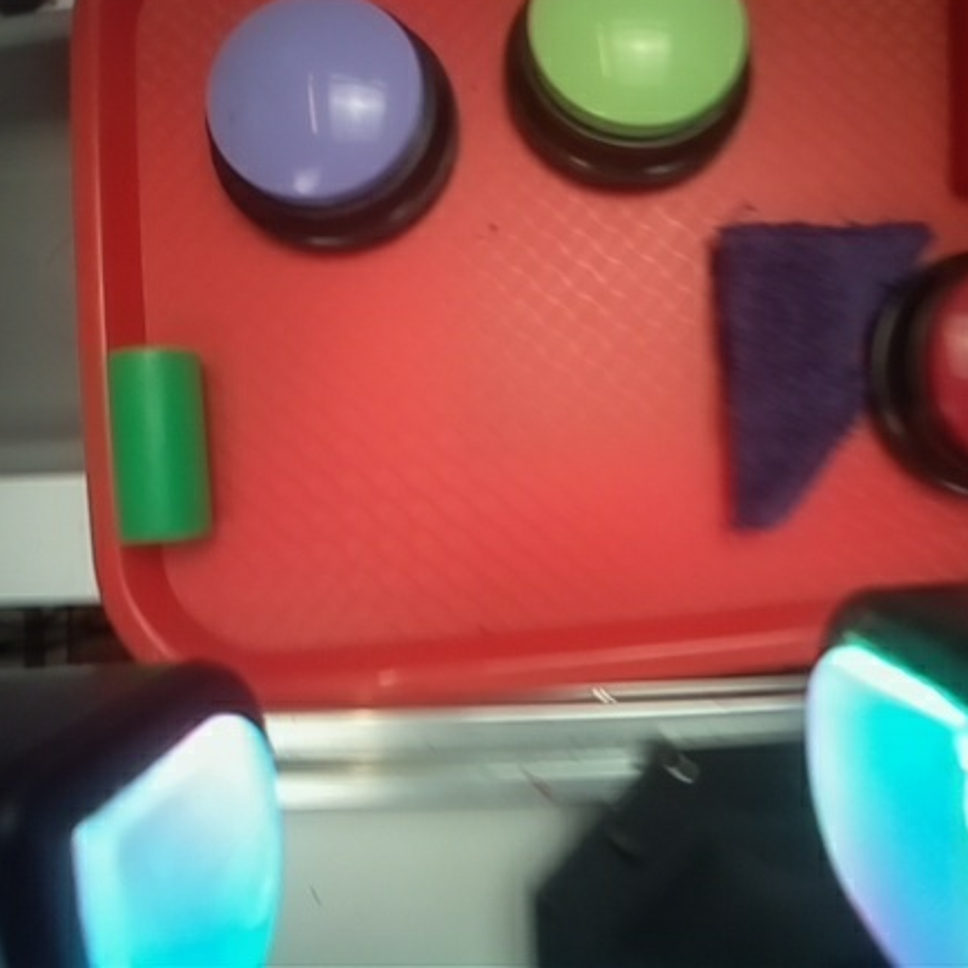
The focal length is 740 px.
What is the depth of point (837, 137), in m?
0.26
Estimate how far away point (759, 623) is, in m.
0.25
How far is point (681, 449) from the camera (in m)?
0.25
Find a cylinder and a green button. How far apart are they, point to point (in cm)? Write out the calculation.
Cylinder: at (159, 444), depth ≈ 22.9 cm
Green button: at (632, 47), depth ≈ 22.9 cm
Difference across the image ≈ 19.5 cm
Depth difference = 22.9 - 22.9 = 0.0 cm
Total distance = √(difference across the image² + depth difference²) = √(19.5² + 0.0²) = 19.5 cm
